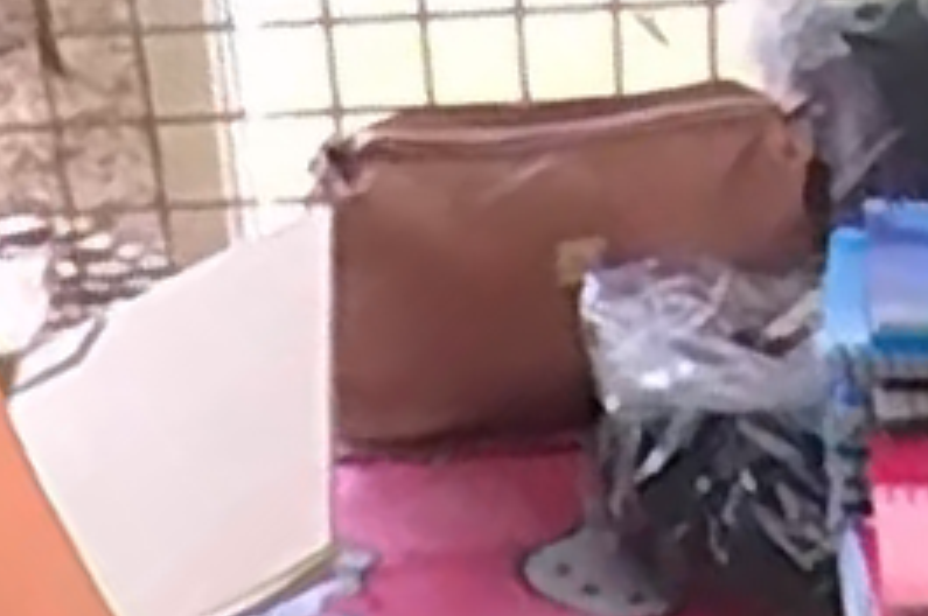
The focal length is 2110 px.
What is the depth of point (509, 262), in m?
1.01
